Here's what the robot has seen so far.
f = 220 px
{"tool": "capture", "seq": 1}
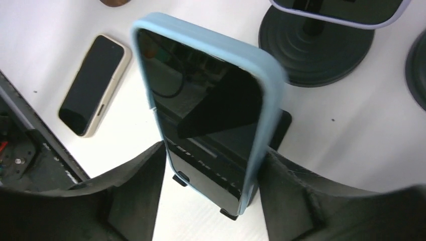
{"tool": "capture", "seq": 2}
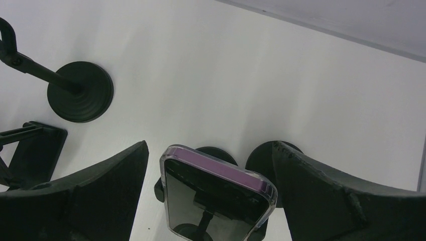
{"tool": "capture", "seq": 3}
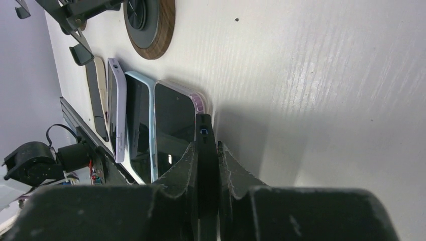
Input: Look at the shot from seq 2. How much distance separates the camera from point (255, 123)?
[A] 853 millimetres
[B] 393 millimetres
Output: B
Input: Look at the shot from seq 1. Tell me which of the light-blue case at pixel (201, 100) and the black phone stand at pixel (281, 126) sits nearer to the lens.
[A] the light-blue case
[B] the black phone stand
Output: A
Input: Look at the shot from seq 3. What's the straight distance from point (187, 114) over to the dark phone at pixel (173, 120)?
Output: 26 millimetres.
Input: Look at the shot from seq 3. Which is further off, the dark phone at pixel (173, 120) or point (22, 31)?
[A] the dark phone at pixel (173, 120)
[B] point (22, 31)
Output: B
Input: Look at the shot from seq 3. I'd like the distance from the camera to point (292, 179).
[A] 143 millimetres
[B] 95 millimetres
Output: A
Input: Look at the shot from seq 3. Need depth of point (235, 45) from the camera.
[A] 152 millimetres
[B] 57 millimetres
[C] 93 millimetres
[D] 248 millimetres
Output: A
